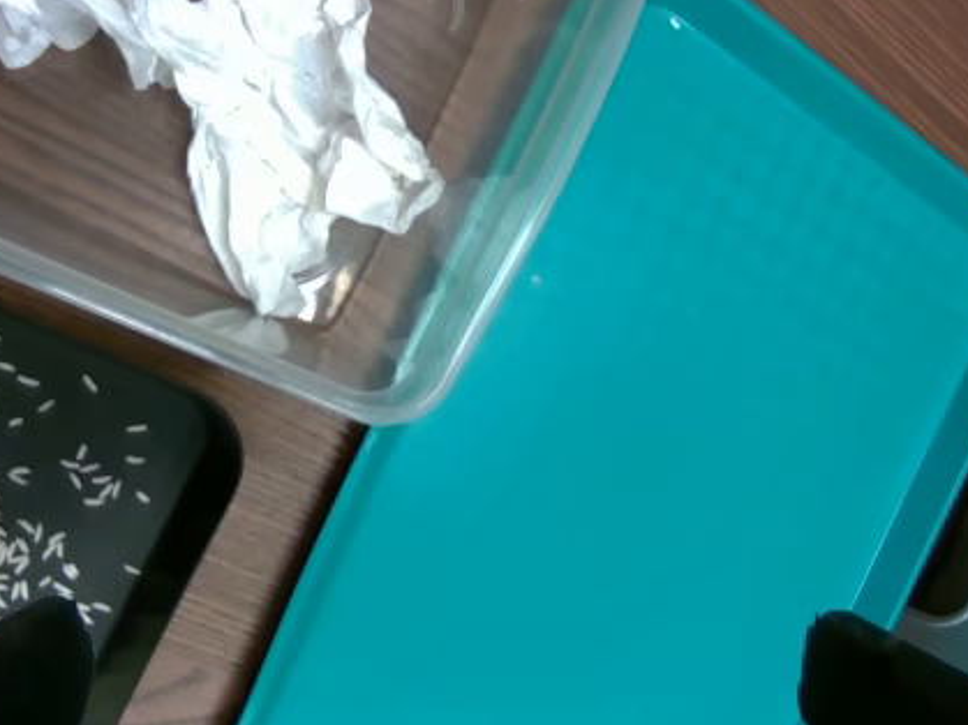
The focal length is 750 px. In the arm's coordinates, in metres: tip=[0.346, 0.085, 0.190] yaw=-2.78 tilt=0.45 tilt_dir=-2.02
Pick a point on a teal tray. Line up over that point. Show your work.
Teal tray: pixel (673, 479)
Spot straight below the gripper: (271, 387)
Offset right in the image: about 0.178 m
Offset up in the image: about -0.051 m
Image right, in the arm's axes = (cos(yaw), sin(yaw)) = (cos(-2.78), sin(-2.78)) = (-0.935, -0.354)
Image up, in the arm's axes = (-sin(yaw), cos(yaw)) = (0.354, -0.935)
Move = offset right * image right + offset up * image up = 0.178 * (-0.935, -0.354) + (-0.051) * (0.354, -0.935) = (-0.184, -0.015) m
Target = tip + move = (0.346, 0.085) + (-0.184, -0.015) = (0.162, 0.070) m
Length of the move = sqrt((-0.184)^2 + (-0.015)^2) = 0.185 m
Lined up to begin with (within 0.02 m)? 0.185 >= 0.02, so no
